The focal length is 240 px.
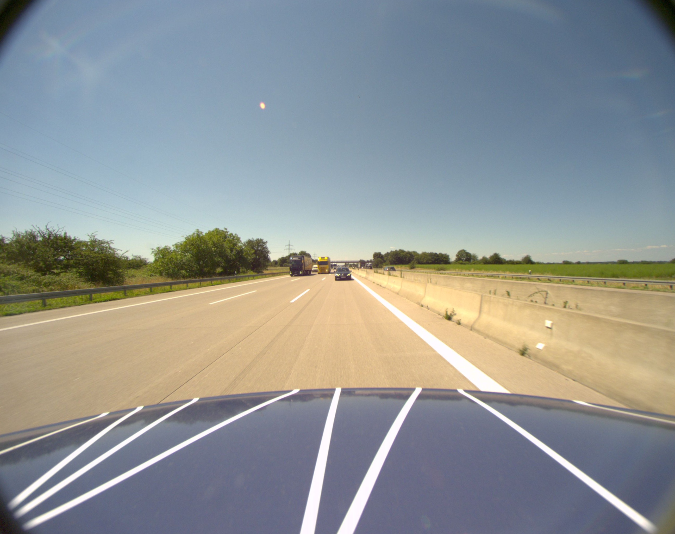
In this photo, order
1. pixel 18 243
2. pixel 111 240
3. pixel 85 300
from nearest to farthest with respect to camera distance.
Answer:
pixel 85 300 → pixel 18 243 → pixel 111 240

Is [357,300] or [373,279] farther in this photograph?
[373,279]

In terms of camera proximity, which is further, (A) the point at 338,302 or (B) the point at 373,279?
(B) the point at 373,279

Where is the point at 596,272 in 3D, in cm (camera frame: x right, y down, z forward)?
(3947, 43, 3627)

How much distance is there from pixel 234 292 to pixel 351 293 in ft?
28.4

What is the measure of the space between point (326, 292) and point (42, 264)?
81.1ft

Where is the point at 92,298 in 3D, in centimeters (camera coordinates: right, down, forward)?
(-1330, 155, 1278)

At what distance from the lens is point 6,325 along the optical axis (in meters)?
8.20

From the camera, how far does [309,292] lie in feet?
50.6

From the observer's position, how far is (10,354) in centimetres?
506

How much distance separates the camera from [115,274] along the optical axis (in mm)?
23660

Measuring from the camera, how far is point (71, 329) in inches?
285

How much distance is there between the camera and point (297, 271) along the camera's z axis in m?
43.0

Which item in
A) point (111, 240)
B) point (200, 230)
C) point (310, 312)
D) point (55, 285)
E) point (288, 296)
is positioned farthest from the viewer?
point (200, 230)

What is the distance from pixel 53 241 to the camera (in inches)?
894

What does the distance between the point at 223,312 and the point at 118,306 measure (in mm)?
7038

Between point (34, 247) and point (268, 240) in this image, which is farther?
point (268, 240)

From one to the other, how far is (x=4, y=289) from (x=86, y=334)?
15.3 m

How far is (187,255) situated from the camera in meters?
37.1

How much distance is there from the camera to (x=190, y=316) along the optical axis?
864 cm

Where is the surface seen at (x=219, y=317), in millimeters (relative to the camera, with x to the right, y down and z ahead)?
(-4175, 1672, 8291)

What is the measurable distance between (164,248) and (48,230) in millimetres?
10869

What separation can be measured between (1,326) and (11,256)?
63.3 ft
